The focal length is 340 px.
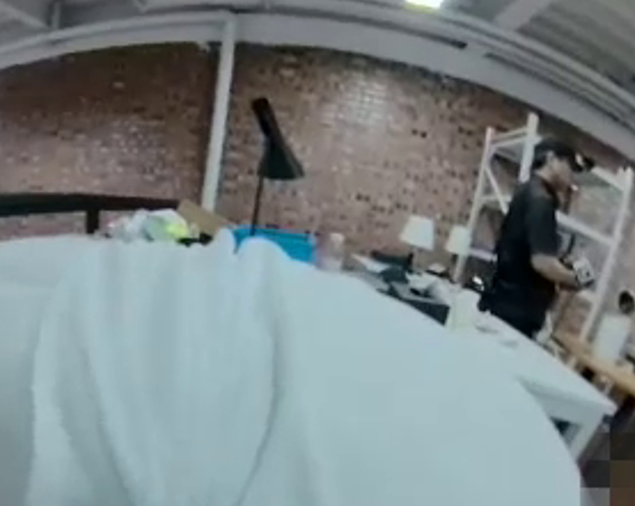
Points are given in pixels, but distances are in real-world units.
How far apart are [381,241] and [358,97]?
3.812 feet

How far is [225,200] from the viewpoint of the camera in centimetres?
301.2

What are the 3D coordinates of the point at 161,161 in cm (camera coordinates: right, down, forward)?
(-129.8, -87.8, 295.6)

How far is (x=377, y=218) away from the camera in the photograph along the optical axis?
3.073 m

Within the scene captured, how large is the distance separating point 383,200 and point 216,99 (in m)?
1.542

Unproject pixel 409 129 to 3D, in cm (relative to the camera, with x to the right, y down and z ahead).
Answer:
(75.7, -99.1, 303.9)

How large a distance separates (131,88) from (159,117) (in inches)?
16.19

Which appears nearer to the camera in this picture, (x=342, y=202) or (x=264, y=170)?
(x=264, y=170)

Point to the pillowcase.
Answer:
(143, 372)

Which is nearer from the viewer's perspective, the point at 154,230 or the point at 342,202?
the point at 154,230

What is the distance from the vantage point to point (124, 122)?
9.519 ft

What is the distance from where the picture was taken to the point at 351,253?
3080 mm

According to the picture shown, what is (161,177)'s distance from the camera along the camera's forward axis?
2.967 metres

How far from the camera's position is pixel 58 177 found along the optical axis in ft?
9.463

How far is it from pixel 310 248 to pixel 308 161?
1968 millimetres

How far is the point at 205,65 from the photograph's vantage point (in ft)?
9.570

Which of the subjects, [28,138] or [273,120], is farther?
[28,138]

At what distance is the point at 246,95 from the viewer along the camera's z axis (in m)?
2.958
